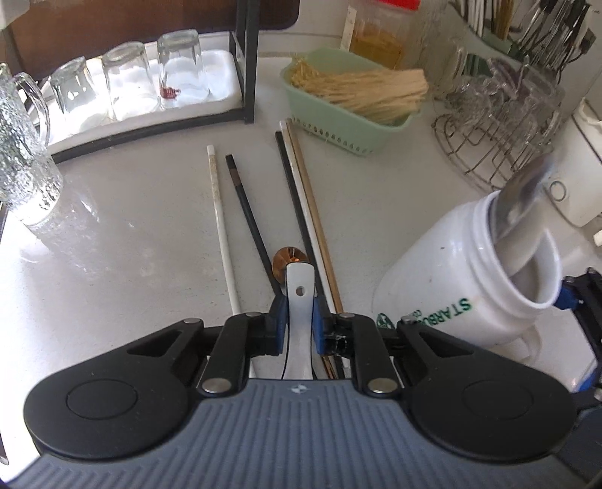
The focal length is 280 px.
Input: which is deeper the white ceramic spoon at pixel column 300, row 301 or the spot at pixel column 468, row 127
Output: The spot at pixel column 468, row 127, it's more distant.
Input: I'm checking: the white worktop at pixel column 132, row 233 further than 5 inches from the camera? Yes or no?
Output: Yes.
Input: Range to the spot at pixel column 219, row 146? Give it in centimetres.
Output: That's 27.3 centimetres.
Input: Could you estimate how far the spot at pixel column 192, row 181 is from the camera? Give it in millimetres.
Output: Around 248 millimetres.
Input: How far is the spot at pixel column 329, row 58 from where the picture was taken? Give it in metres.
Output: Roughly 0.296 metres from the viewpoint.
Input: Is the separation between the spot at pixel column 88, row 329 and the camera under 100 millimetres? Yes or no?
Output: No.
